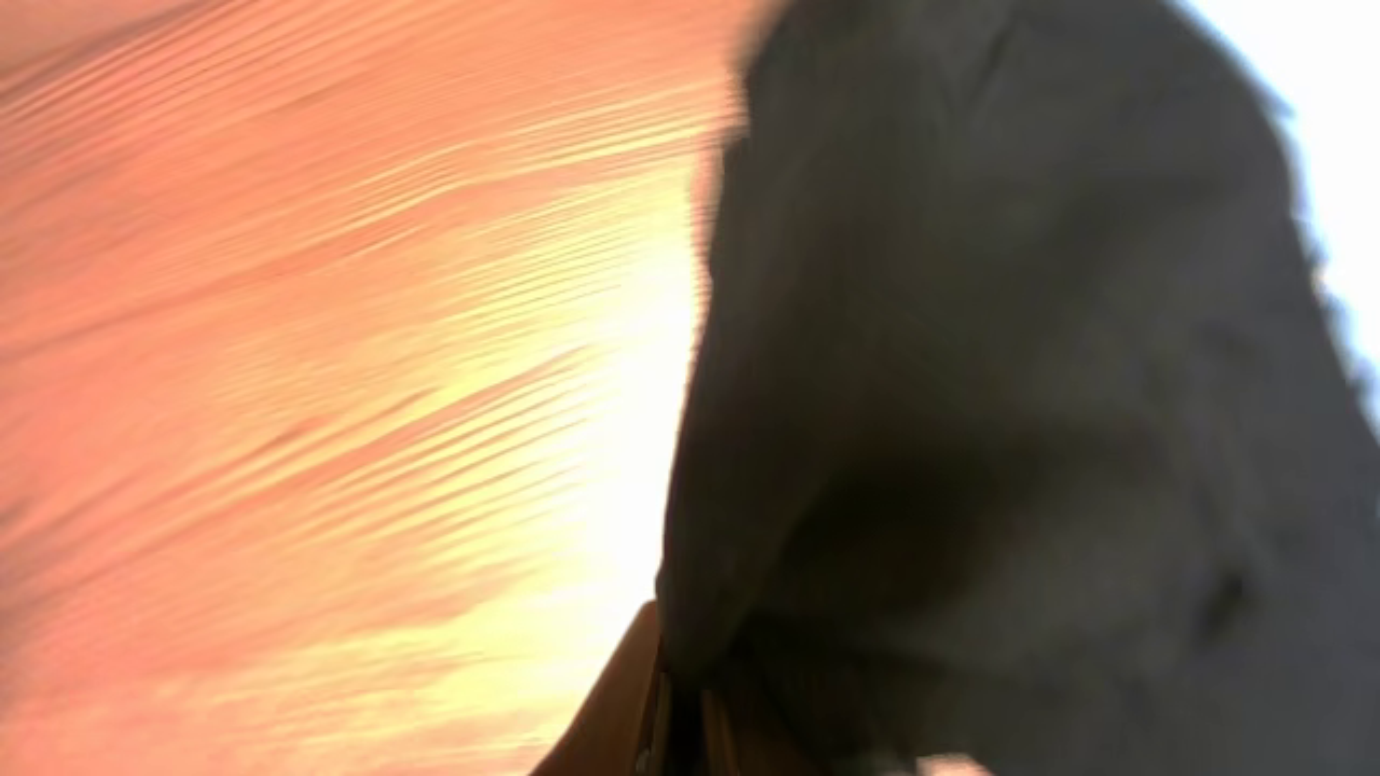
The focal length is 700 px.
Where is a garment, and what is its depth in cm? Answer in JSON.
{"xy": [1023, 531], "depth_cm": 32.6}
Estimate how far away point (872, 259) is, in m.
0.346
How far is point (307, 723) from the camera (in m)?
0.377
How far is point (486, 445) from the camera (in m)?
0.369
